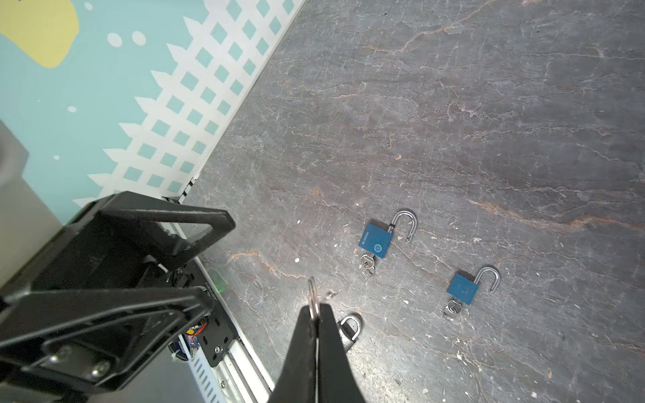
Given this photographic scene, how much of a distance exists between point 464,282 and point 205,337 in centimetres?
42.9

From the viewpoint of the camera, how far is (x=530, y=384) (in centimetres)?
22.7

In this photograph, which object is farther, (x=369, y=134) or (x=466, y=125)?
(x=369, y=134)

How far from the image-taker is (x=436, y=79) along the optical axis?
0.34 metres

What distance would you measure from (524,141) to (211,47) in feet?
1.98

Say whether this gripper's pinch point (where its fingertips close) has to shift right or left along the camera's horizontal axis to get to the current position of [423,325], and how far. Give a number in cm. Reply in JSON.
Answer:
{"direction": "right", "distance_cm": 13.1}

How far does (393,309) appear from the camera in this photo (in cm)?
29.7

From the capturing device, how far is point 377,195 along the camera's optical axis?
343 millimetres

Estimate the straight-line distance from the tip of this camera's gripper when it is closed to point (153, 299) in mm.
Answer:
75

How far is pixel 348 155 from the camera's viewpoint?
0.38 metres

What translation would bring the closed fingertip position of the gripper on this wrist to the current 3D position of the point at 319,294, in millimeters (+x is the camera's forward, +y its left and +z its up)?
(251, -5, -95)

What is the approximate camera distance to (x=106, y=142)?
46.4cm

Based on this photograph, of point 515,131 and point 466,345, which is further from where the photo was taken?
point 515,131

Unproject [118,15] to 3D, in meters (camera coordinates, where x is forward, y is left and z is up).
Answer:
(0.392, 0.347, 0.289)

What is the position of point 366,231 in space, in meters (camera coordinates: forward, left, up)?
(0.325, -0.071, -0.052)

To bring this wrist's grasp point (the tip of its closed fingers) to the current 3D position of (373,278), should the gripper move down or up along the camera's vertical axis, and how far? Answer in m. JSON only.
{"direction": "down", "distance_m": 0.062}

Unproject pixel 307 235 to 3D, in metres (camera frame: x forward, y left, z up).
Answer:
(0.379, 0.016, -0.067)

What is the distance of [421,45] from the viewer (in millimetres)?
370

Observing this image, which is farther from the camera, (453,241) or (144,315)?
(453,241)

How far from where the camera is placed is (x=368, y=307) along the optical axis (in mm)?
311

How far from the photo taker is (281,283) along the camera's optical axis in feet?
1.25

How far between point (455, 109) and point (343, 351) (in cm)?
35.3

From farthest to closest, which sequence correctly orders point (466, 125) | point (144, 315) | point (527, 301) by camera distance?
1. point (466, 125)
2. point (527, 301)
3. point (144, 315)

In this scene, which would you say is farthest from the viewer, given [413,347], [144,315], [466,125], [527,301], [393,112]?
[393,112]

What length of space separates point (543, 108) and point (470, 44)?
0.13 metres

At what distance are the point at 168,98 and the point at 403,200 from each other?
1.742 ft

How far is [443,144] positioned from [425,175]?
4.7 centimetres
